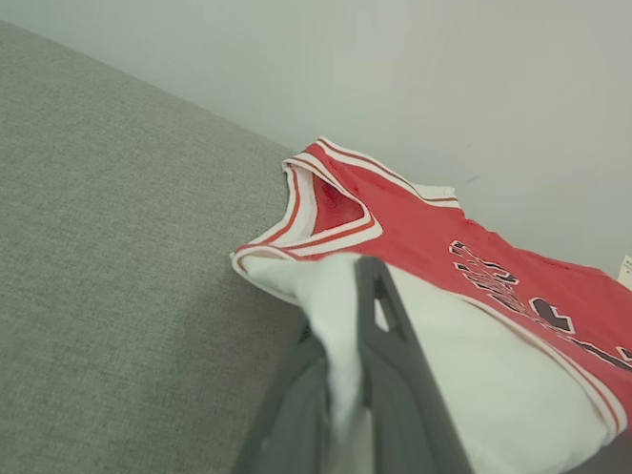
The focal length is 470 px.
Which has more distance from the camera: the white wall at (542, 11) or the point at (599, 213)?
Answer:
point at (599, 213)
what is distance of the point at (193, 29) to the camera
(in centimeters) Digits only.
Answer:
50.9
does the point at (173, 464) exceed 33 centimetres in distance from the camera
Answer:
nope
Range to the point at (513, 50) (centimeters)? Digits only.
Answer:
50.6
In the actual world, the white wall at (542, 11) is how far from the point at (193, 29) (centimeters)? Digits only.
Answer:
37.4
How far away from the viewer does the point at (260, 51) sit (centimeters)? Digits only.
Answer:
51.9
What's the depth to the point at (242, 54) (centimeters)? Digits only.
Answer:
52.2
